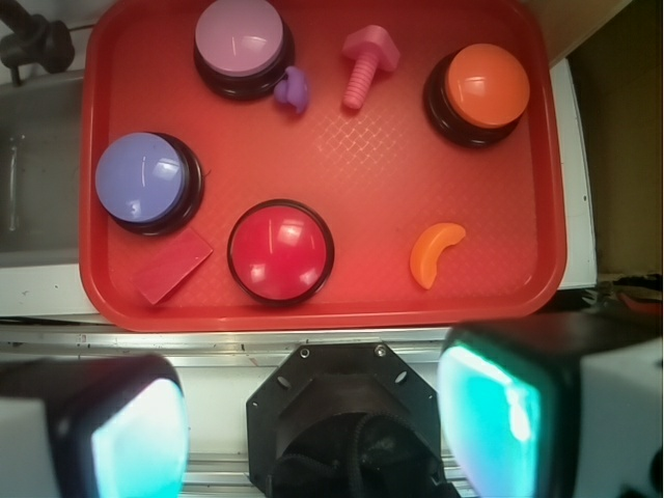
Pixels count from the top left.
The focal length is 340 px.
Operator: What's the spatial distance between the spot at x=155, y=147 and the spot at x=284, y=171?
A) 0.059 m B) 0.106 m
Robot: B)
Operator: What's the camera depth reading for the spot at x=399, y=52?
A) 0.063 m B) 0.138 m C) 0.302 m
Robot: C)
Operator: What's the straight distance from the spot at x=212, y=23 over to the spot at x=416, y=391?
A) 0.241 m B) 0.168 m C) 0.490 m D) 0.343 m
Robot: D)
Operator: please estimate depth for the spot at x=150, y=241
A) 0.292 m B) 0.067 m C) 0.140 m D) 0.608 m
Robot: A)
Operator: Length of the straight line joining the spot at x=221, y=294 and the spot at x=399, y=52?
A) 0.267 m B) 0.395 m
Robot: A)
